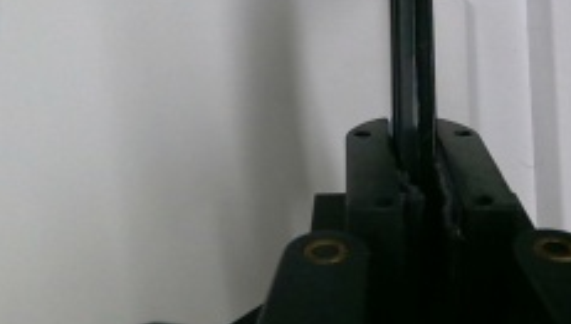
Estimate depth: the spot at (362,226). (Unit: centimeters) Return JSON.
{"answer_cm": 7.8}
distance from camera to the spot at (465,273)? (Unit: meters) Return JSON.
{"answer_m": 0.076}
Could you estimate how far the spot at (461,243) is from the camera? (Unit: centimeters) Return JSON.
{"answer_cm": 7.5}
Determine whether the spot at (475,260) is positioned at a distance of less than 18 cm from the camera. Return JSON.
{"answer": true}
